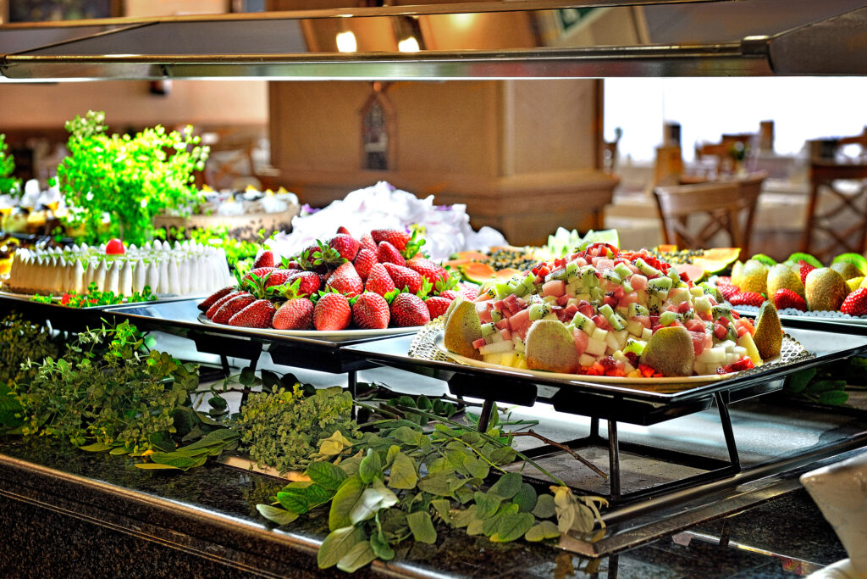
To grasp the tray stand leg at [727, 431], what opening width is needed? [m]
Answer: 0.011
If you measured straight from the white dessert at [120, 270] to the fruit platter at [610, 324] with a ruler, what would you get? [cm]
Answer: 75.9
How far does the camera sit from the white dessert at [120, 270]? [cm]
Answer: 203.5
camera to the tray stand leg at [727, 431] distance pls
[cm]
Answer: 153.8
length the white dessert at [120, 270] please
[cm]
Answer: 28.1
